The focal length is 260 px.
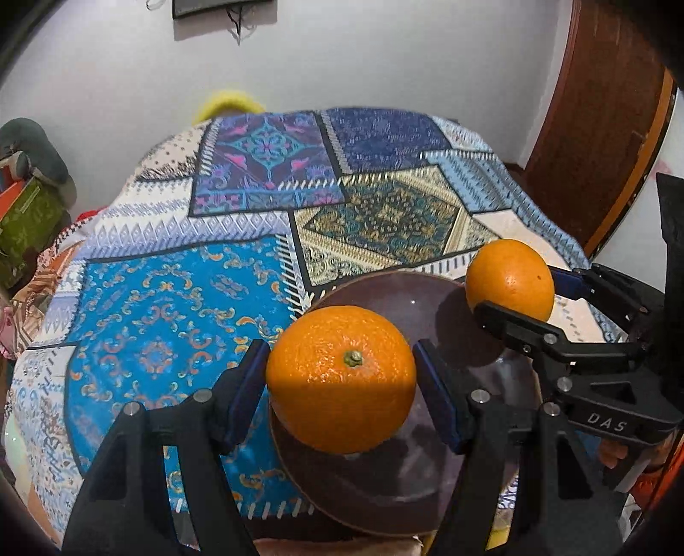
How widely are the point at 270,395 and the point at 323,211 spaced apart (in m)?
0.254

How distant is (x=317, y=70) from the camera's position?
0.877 metres

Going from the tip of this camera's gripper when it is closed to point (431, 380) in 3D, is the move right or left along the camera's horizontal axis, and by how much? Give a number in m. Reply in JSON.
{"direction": "right", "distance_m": 0.033}

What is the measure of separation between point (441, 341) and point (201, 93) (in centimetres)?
119.7

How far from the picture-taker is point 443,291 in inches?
8.03

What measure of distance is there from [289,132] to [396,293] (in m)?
0.338

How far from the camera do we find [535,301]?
0.116 meters

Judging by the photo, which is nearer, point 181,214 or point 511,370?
point 511,370

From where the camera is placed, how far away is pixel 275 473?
126 mm

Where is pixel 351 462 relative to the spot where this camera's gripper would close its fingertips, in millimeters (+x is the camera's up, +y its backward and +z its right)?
(-85, -7, 5)

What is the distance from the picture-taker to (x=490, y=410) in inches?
2.46

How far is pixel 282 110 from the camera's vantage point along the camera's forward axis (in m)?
0.985

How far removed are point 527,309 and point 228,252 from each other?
10.35 inches

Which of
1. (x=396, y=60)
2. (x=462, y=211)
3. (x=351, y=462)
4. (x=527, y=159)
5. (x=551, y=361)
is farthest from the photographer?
(x=527, y=159)

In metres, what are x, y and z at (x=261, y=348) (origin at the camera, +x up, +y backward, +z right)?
(-0.030, -0.103, -0.034)

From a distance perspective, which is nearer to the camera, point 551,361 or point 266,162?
point 551,361

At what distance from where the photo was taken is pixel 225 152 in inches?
12.77

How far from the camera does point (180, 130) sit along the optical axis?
85.6 cm

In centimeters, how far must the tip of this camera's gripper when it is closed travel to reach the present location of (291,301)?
10.1

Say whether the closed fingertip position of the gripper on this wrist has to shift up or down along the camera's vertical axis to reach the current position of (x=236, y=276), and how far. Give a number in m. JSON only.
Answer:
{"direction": "up", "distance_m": 0.034}

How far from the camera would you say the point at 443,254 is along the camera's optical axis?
10.57 inches

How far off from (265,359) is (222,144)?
0.360 meters

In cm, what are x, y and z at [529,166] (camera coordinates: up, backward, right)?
(88.1, -158.4, 149.8)

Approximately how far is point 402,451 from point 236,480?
112mm

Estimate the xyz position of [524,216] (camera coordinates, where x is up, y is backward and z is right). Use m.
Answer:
(0.098, -0.348, 0.297)

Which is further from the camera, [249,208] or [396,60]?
[396,60]

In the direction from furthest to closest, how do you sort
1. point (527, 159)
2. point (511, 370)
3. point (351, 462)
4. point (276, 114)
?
point (527, 159) → point (276, 114) → point (511, 370) → point (351, 462)
